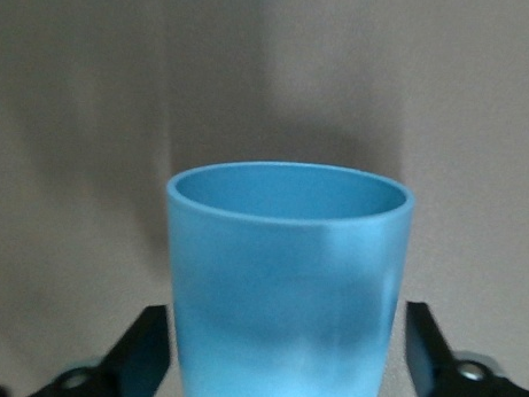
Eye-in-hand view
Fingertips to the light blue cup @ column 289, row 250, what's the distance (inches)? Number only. 2.4
